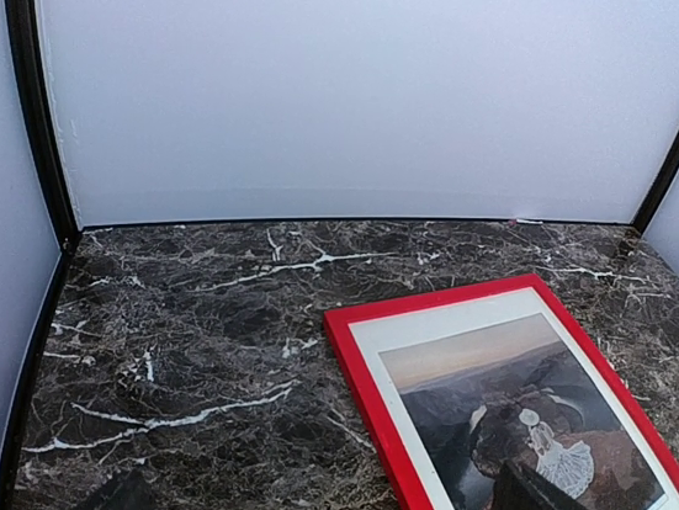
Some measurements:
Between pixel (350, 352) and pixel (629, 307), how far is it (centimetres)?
Roughly 50.2cm.
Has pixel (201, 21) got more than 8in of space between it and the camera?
Yes.
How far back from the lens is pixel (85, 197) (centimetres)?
Roughly 55.4cm.
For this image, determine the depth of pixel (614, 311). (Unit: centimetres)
Roughly 58.1cm.
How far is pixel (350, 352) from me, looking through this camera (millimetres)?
Roughly 436mm.
